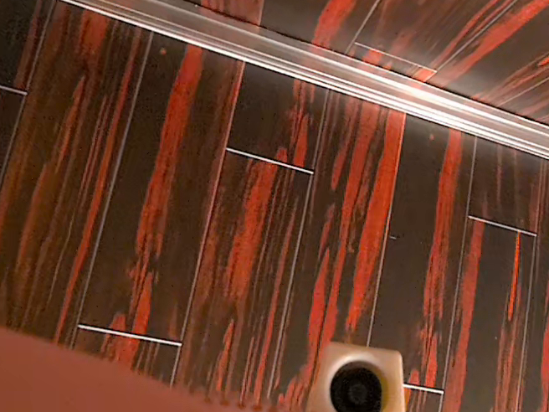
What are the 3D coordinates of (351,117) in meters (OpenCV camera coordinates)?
(0.110, -0.109, 0.751)

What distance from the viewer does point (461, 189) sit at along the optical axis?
2.469 ft

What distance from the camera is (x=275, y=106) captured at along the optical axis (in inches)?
29.15

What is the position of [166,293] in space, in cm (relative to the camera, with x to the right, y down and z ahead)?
(-11.7, 9.8, 69.0)

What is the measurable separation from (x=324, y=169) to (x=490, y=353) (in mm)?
323

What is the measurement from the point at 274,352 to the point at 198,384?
9.3cm

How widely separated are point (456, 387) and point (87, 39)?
60.8cm

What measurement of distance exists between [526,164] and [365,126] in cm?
24.7

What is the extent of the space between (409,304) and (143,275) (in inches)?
12.97

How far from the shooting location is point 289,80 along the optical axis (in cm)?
74.8

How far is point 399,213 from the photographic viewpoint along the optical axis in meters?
0.736

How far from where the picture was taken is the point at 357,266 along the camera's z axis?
28.33 inches

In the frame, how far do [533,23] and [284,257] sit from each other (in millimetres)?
379

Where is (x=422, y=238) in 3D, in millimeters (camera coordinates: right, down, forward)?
(203, 42, 734)

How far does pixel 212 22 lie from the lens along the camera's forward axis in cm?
71.6

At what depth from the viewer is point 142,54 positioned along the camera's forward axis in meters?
0.731

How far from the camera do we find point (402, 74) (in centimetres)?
72.8

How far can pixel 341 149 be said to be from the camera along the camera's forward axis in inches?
29.21
